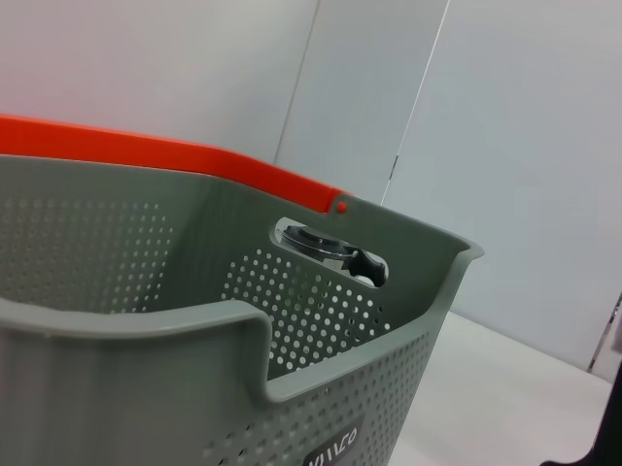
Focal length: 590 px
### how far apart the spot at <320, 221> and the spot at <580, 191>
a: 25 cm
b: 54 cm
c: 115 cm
b

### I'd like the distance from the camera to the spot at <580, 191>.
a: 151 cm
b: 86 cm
b

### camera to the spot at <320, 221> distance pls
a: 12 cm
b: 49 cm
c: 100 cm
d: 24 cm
b

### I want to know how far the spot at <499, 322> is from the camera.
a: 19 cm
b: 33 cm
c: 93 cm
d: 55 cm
c

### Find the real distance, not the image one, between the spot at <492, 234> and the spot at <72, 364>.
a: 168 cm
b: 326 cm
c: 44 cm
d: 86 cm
d

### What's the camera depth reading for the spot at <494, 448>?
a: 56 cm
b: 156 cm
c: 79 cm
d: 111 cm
a

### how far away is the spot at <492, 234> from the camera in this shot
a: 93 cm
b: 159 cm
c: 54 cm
a

